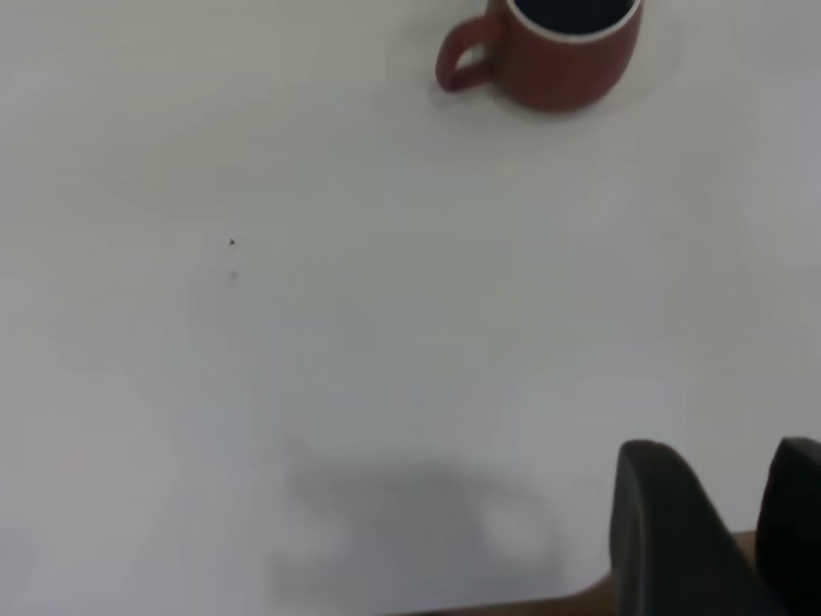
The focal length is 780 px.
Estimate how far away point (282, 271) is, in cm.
50.3
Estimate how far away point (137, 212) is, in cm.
51.6
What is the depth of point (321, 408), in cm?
48.2
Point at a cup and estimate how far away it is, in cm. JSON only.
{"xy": [557, 54], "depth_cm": 44.7}
